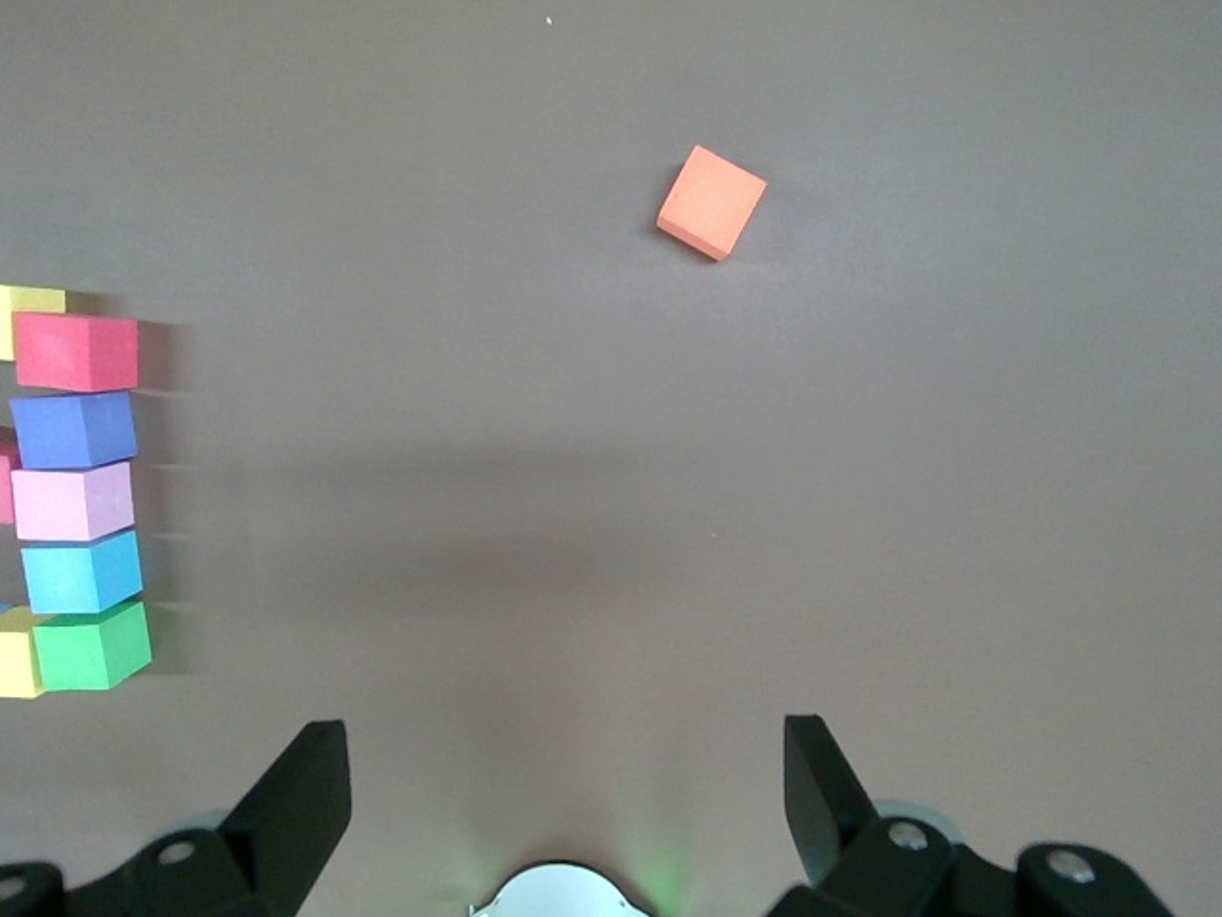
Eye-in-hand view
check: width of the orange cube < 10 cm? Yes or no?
yes

